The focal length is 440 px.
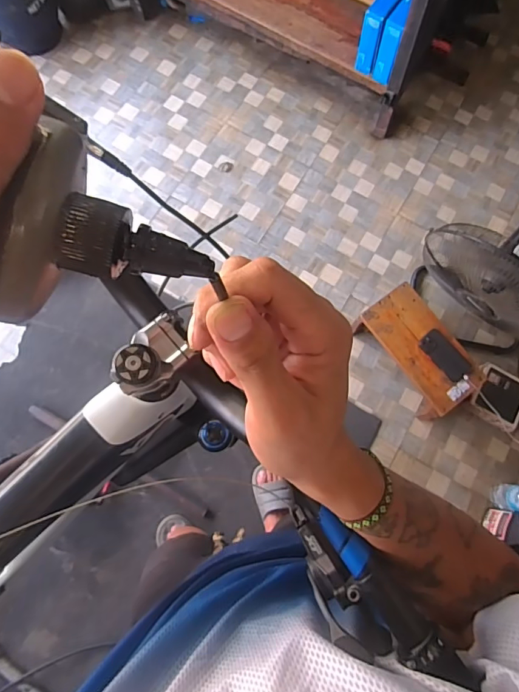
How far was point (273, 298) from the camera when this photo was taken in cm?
18.8

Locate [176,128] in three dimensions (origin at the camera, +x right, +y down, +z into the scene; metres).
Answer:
(-0.340, -0.909, 1.838)

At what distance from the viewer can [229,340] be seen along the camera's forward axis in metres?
0.179

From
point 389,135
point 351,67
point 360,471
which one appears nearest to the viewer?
point 360,471

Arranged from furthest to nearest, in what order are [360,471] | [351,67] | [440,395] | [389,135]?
[389,135]
[351,67]
[440,395]
[360,471]

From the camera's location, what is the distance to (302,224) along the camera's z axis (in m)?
1.720

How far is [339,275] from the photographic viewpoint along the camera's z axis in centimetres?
166.3

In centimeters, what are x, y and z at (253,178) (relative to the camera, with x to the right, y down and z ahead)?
(-1.9, -68.5, 177.5)

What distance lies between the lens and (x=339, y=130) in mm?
1836

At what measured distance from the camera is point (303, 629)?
30.7 cm

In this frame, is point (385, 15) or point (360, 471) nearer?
point (360, 471)

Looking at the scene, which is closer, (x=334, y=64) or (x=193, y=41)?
(x=334, y=64)

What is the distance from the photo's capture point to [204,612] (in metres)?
0.377

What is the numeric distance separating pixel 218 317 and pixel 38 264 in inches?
2.53

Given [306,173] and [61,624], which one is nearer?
[61,624]

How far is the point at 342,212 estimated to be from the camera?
1717 mm

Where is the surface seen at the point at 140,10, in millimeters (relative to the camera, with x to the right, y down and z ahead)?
(-516, -1478, 1923)

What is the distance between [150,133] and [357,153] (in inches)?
33.94

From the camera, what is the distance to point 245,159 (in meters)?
1.786

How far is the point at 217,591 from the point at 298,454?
0.249 m

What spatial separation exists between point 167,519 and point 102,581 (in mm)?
270

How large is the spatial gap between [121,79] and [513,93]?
5.539ft

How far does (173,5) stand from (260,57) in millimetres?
459
